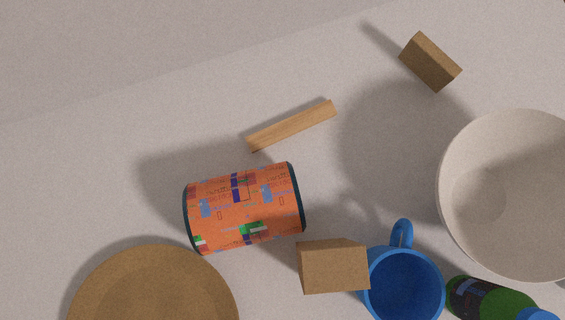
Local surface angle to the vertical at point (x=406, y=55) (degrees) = 0
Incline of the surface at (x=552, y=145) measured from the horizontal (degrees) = 64
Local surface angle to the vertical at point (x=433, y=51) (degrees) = 89
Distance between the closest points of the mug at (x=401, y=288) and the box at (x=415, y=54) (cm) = 15
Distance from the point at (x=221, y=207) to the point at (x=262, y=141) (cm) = 10
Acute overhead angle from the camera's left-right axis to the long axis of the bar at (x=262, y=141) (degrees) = 25
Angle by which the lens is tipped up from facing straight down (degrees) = 9
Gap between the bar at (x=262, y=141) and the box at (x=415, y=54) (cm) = 10
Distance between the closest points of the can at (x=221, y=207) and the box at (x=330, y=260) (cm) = 1
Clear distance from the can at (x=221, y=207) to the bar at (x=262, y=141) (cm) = 3
